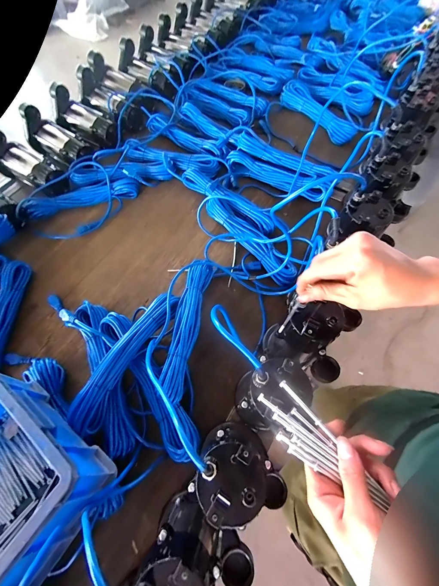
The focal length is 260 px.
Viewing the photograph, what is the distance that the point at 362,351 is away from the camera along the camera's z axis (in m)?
1.360

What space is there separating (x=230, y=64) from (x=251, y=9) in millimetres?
473

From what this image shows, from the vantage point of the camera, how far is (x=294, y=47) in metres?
1.228

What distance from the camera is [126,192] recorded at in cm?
82.7

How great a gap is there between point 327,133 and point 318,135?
0.031 m

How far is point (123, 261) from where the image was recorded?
759 mm

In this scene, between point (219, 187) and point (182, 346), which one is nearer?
point (182, 346)

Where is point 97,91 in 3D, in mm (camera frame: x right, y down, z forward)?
(-486, -801, 1015)

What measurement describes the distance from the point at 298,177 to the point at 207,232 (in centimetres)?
34.6

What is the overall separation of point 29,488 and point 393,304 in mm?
646

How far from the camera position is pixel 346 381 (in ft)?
4.348

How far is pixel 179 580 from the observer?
26.6cm

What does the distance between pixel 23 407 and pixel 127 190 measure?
66.5cm

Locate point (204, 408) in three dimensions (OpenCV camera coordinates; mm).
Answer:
(-33, 248, 551)

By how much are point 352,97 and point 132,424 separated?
4.298ft

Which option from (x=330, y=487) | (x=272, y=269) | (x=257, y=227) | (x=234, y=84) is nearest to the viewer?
(x=330, y=487)

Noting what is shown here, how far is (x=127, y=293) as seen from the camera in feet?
2.295

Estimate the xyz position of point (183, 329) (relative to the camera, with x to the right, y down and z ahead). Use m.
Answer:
(-0.081, 0.081, 0.566)

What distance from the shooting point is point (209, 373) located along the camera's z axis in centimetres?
58.3

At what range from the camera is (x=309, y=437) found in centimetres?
27.1

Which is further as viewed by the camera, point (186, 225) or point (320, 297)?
point (186, 225)

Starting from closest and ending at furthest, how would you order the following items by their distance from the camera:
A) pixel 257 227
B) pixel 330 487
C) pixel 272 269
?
pixel 330 487 → pixel 272 269 → pixel 257 227
